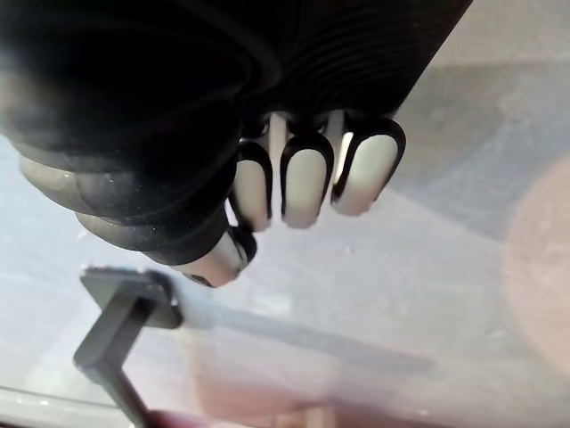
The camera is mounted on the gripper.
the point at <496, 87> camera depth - 0.112 meters.
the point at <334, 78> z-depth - 0.074 meters.
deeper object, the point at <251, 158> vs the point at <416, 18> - The point at <251, 158>.
